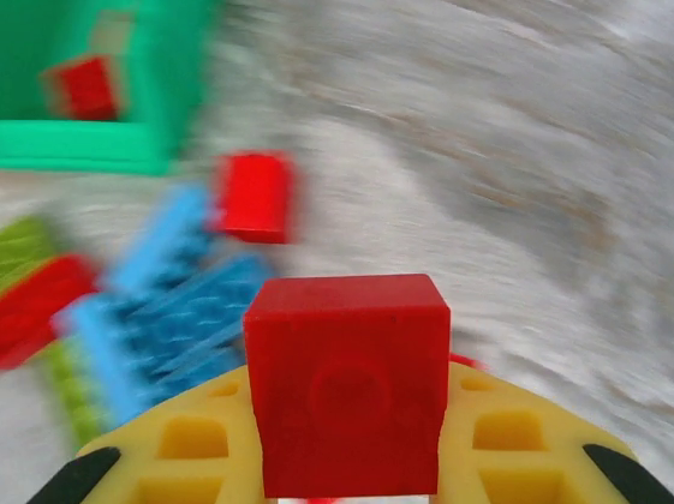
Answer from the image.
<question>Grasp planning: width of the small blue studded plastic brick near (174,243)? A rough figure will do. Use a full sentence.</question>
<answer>Side to side, the width of the small blue studded plastic brick near (174,243) is about 33 mm.</answer>
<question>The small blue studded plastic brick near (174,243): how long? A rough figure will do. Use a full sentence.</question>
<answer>Taking its longest dimension, the small blue studded plastic brick near (174,243) measures about 61 mm.</answer>
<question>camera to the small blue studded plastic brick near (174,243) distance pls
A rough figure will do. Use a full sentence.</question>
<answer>The estimated depth of the small blue studded plastic brick near (174,243) from the camera is 228 mm.</answer>
